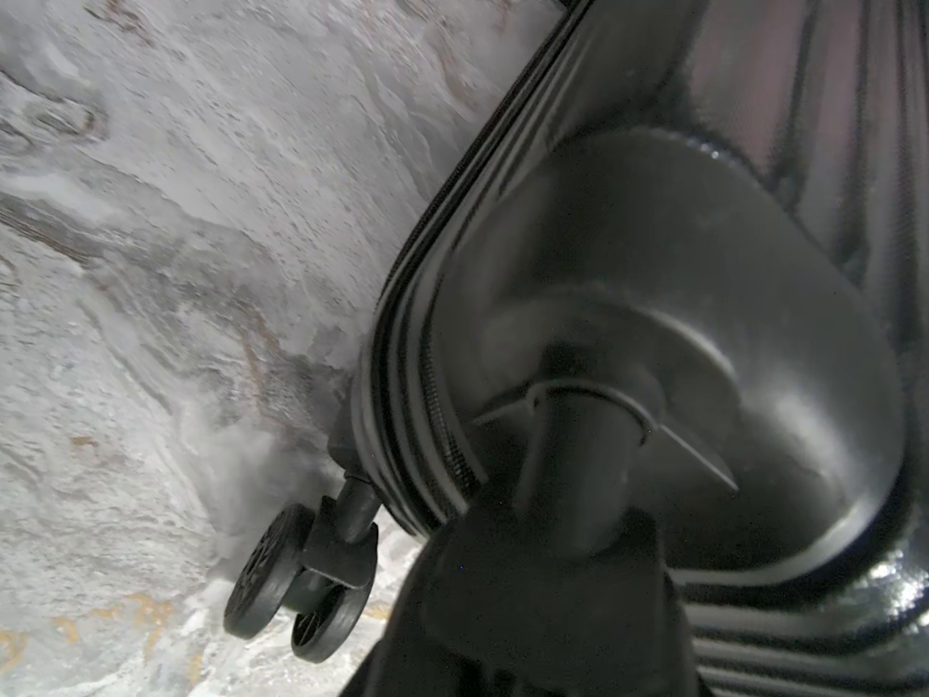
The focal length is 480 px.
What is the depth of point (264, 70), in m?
0.27
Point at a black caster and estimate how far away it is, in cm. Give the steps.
Position in the image: (310, 564)
Edge pixels: (261, 540), (369, 592)
Size in the image = √((369 - 261)² + (592 - 540)²) = 120 px
Actual size ≈ 5.0 cm
Distance from the camera = focal length · actual size / size in the image = 480 · 5.0 / 120 = 20.0 cm
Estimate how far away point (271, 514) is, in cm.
23.2
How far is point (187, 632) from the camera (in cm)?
20.8
